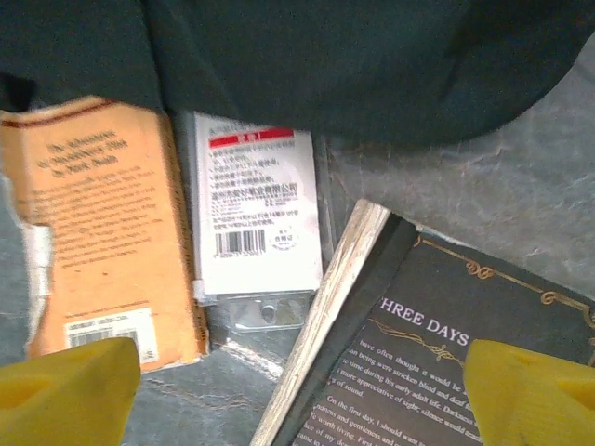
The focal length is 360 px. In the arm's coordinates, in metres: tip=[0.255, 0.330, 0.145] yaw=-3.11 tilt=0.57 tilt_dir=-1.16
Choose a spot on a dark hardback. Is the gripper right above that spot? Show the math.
Dark hardback: pixel (446, 345)
Where the gripper would land: (347, 299)
Error right in the image ~ 0.051 m
Error up in the image ~ -0.023 m
Image right, in the arm's axes = (cos(yaw), sin(yaw)) = (cos(-3.11), sin(-3.11)) = (-1.000, -0.032)
Image up, in the arm's axes = (-sin(yaw), cos(yaw)) = (0.032, -1.000)
Move = error right * image right + error up * image up = 0.051 * (-1.000, -0.032) + (-0.023) * (0.032, -1.000) = (-0.052, 0.021) m
New position = tip + move = (0.255, 0.330) + (-0.052, 0.021) = (0.203, 0.351) m
Length of the move = sqrt((-0.052)**2 + 0.021**2) = 0.056 m
Lined up (within 0.02 m)? 0.056 >= 0.02, so no
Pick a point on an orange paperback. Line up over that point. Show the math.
Orange paperback: pixel (103, 214)
Where the gripper would land: (347, 299)
Error right in the image ~ -0.150 m
Error up in the image ~ 0.049 m
Image right, in the arm's axes = (cos(yaw), sin(yaw)) = (cos(-3.11), sin(-3.11)) = (-1.000, -0.032)
Image up, in the arm's axes = (-sin(yaw), cos(yaw)) = (0.032, -1.000)
Move = error right * image right + error up * image up = -0.150 * (-1.000, -0.032) + 0.049 * (0.032, -1.000) = (0.152, -0.044) m
New position = tip + move = (0.255, 0.330) + (0.152, -0.044) = (0.407, 0.286) m
Length of the move = sqrt(0.152**2 + (-0.044)**2) = 0.158 m
Lined up already (within 0.02 m)? 0.158 >= 0.02, so no
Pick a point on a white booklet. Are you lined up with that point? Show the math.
White booklet: pixel (256, 209)
Where the gripper would land: (347, 299)
Error right in the image ~ -0.053 m
Error up in the image ~ 0.051 m
Image right, in the arm's axes = (cos(yaw), sin(yaw)) = (cos(-3.11), sin(-3.11)) = (-1.000, -0.032)
Image up, in the arm's axes = (-sin(yaw), cos(yaw)) = (0.032, -1.000)
Move = error right * image right + error up * image up = -0.053 * (-1.000, -0.032) + 0.051 * (0.032, -1.000) = (0.055, -0.049) m
New position = tip + move = (0.255, 0.330) + (0.055, -0.049) = (0.310, 0.281) m
Length of the move = sqrt(0.055**2 + (-0.049)**2) = 0.074 m
Lined up (within 0.02 m)? 0.074 >= 0.02, so no
